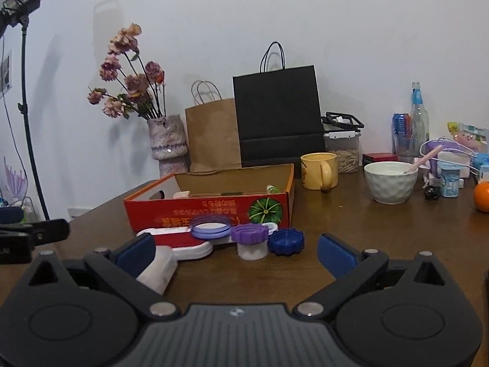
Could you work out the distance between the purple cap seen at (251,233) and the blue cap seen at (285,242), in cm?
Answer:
5.1 cm.
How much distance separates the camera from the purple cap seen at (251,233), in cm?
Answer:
32.7 cm.
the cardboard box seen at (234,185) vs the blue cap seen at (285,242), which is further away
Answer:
The cardboard box.
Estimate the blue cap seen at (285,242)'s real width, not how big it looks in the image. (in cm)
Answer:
5.1 cm.
